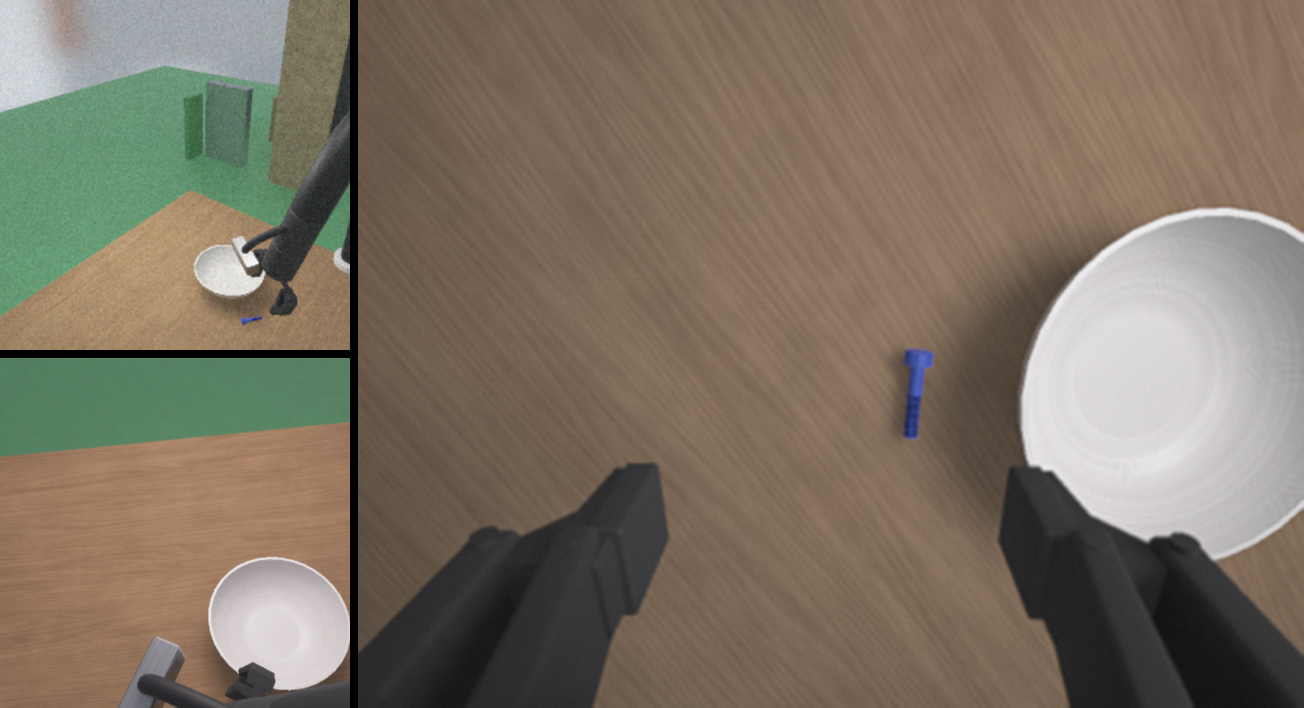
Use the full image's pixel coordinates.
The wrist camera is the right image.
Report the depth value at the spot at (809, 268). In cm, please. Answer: approximately 27.5cm
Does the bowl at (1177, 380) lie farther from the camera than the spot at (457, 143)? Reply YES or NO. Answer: YES
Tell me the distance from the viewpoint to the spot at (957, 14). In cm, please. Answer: approximately 26.1cm
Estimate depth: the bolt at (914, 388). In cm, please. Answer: approximately 28.0cm
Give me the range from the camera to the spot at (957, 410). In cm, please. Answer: approximately 29.6cm
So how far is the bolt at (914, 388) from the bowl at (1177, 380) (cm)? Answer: approximately 15.5cm
